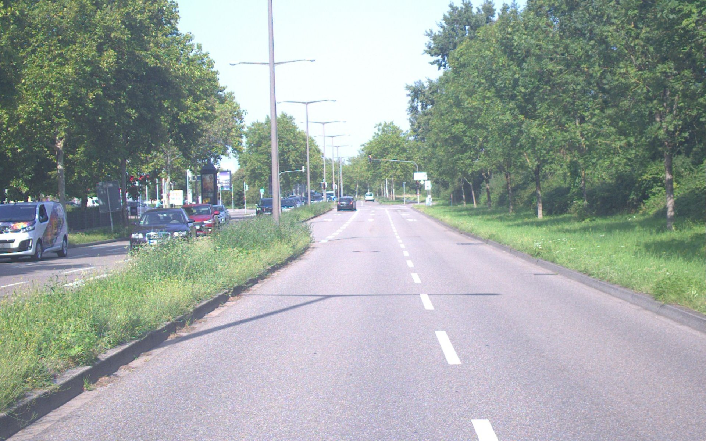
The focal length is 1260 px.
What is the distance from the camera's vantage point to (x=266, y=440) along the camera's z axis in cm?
818

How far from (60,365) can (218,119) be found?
217 ft

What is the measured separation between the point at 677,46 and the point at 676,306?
5309 millimetres

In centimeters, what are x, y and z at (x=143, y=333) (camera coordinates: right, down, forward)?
(-205, 116, 1244)

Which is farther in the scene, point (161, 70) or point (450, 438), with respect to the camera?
point (161, 70)

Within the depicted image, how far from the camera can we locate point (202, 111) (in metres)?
74.1

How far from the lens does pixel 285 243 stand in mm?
29952

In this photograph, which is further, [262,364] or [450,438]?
[262,364]

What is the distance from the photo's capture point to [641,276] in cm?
2035

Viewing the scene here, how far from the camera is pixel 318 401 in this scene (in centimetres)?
970

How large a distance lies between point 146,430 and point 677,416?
12.4 ft

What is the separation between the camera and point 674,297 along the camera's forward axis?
17095mm

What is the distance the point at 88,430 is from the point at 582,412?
3.48m

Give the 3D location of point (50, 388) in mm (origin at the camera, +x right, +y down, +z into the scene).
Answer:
(-2152, 1233, 9041)

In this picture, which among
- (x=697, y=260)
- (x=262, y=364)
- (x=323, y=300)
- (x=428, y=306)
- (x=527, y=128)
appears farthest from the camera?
(x=527, y=128)

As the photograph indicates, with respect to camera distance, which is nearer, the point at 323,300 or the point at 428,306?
the point at 428,306

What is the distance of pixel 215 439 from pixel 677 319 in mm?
9668

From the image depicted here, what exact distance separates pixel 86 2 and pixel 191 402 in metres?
49.0

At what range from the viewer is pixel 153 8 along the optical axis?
58373 millimetres

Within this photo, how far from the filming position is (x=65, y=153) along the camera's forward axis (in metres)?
65.9

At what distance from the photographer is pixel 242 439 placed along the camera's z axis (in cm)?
806

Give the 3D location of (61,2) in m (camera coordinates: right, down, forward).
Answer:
(-13.22, -9.73, 57.67)

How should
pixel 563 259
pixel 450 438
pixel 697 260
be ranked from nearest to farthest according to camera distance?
pixel 450 438, pixel 697 260, pixel 563 259
